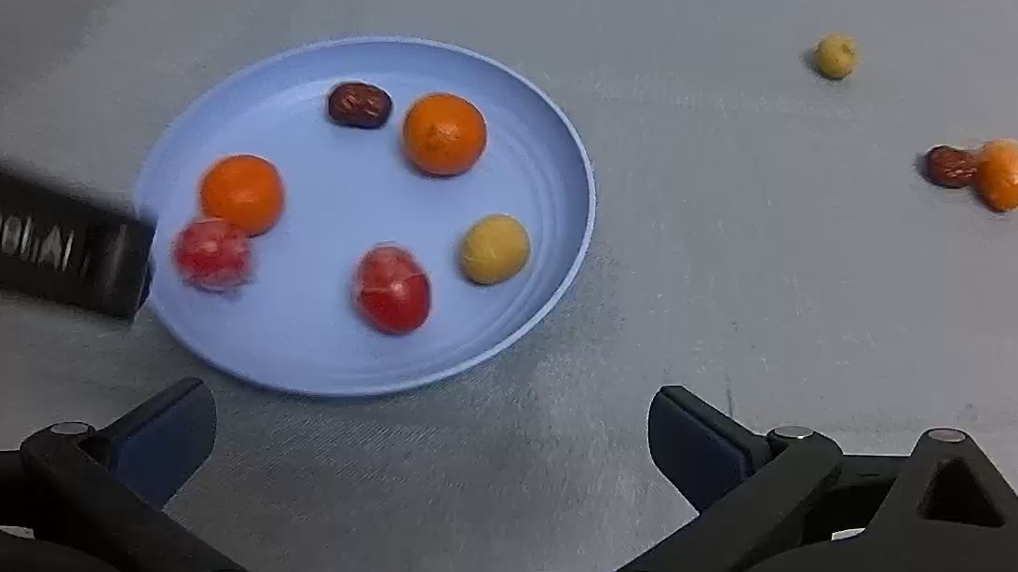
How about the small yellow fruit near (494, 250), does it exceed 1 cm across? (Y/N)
Y
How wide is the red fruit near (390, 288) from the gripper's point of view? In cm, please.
2.8
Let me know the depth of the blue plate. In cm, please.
27.4
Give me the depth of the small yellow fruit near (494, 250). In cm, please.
27.5
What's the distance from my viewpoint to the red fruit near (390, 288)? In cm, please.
25.8
